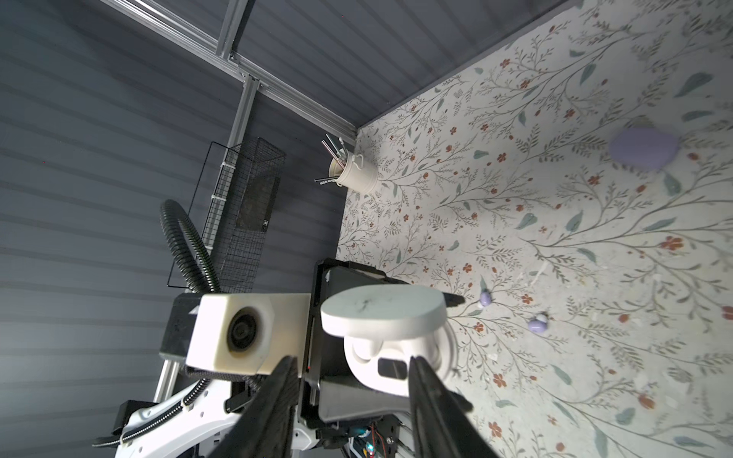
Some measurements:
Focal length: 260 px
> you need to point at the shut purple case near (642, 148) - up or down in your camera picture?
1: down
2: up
2
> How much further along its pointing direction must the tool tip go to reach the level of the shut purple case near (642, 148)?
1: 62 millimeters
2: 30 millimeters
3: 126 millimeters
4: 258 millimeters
4
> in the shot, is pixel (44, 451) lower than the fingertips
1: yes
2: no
1
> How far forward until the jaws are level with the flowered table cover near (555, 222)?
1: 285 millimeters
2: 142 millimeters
1
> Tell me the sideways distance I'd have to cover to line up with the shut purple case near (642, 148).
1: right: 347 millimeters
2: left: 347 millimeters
1
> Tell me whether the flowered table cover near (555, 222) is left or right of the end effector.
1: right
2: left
1
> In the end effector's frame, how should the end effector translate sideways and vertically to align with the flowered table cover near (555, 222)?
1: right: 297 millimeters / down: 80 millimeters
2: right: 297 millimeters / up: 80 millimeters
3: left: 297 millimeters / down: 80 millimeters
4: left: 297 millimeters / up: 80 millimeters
1
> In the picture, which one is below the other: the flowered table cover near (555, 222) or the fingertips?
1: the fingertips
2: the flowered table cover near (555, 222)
1
